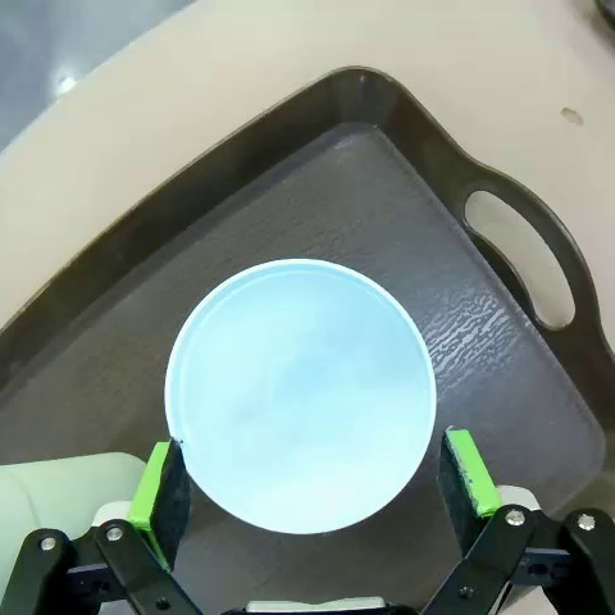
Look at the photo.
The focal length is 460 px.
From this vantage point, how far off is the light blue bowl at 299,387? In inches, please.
7.3 inches.
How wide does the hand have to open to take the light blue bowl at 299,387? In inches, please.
It measures about 4.4 inches.
